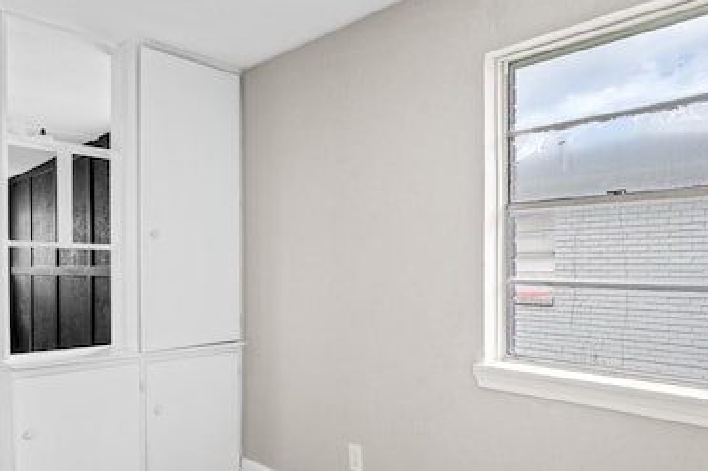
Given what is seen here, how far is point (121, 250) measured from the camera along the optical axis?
2982mm

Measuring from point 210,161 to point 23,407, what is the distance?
1.55 metres

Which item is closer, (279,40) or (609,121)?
(609,121)

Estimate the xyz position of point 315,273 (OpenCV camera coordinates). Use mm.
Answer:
(-193, 202, 2887)

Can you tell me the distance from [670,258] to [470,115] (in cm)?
91

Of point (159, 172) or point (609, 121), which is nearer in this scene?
point (609, 121)

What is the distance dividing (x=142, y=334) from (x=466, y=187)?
1838 millimetres

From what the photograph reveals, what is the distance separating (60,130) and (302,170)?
9.71 ft

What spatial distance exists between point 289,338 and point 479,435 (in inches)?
49.7

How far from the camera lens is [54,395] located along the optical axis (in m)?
2.61

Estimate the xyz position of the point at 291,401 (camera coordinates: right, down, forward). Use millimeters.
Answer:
(-339, 904, 3001)

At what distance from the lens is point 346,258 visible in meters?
2.72

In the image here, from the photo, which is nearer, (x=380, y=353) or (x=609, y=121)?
(x=609, y=121)

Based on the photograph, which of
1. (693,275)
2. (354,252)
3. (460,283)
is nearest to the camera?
(693,275)

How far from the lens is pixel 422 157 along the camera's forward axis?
241 centimetres

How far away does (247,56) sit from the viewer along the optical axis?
3.21 m

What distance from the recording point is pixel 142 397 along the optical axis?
9.52 feet

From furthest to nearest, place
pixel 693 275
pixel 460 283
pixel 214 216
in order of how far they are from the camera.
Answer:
1. pixel 214 216
2. pixel 460 283
3. pixel 693 275

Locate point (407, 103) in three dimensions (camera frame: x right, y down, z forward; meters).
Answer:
(0.23, -0.56, 2.48)

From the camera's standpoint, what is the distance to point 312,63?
117 inches

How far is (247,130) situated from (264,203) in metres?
0.47

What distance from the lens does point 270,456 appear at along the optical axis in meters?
3.11

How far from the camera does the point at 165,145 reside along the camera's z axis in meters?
3.06
